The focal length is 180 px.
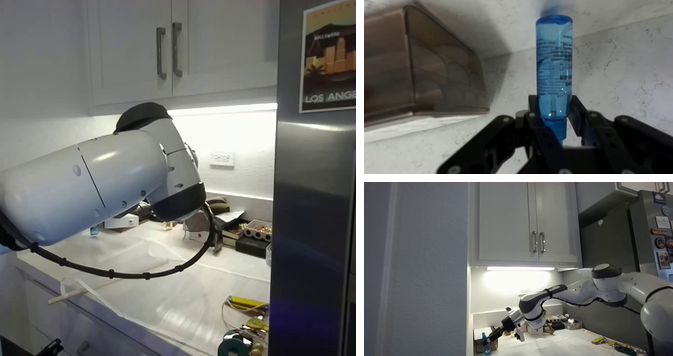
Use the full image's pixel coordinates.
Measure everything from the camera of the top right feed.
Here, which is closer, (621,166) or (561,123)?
(621,166)

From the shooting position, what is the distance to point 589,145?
0.11 m

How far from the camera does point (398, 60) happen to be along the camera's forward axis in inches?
4.07

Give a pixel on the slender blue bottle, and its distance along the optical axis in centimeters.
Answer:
[554,60], 14.4 centimeters

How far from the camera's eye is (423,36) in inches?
4.65

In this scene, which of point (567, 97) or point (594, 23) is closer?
point (567, 97)

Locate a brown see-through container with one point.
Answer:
(446,79)

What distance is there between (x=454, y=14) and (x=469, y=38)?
0.04 m

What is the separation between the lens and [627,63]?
0.22 m

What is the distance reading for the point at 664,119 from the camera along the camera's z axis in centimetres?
20.5

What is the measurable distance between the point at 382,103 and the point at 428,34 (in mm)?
54

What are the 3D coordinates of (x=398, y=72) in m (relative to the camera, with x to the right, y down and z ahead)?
(-0.069, -0.008, 0.101)

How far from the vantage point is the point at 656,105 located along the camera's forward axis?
20.8cm

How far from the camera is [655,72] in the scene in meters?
0.21

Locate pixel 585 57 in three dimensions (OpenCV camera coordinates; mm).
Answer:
(84, -39, 228)

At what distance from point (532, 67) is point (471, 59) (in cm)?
8.0

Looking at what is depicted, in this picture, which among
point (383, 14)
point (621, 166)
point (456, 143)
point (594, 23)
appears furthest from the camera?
point (456, 143)

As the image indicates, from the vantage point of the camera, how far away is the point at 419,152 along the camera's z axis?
238 millimetres

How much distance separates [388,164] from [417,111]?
207mm
